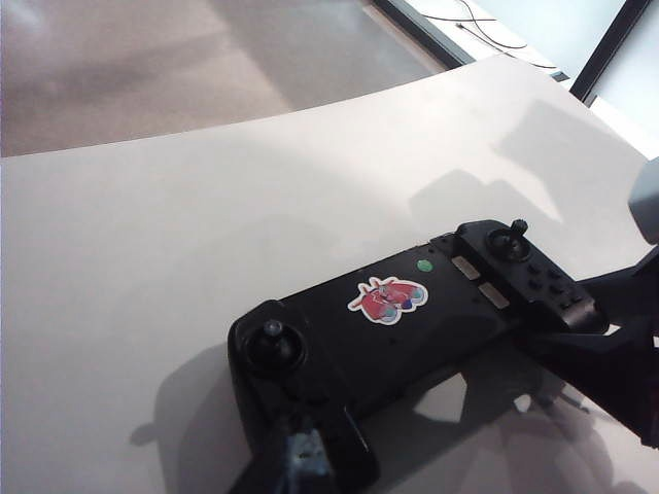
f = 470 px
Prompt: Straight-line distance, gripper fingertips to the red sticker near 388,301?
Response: The red sticker near 388,301 is 7 in away.

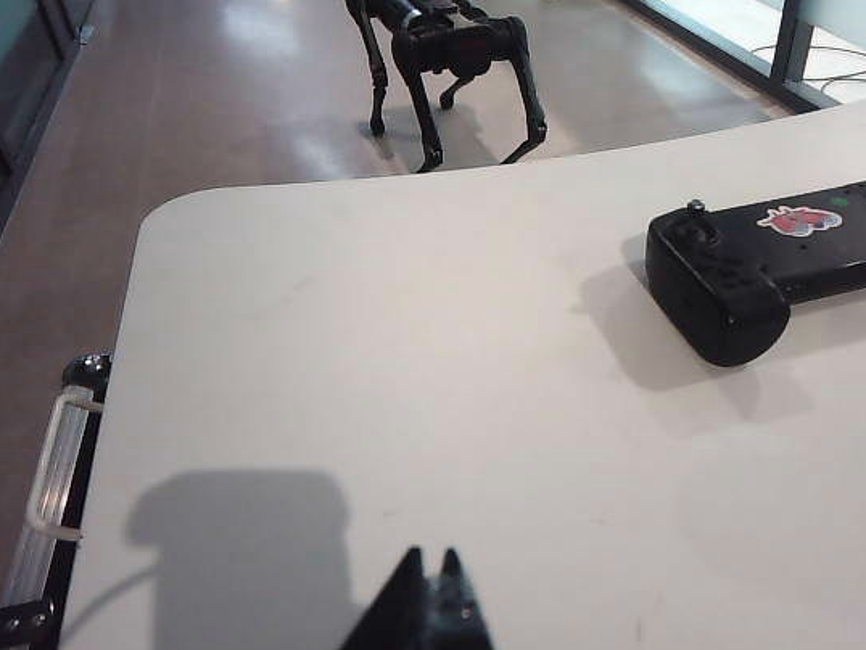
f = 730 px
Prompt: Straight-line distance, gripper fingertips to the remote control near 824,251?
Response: The remote control near 824,251 is 15 in away.

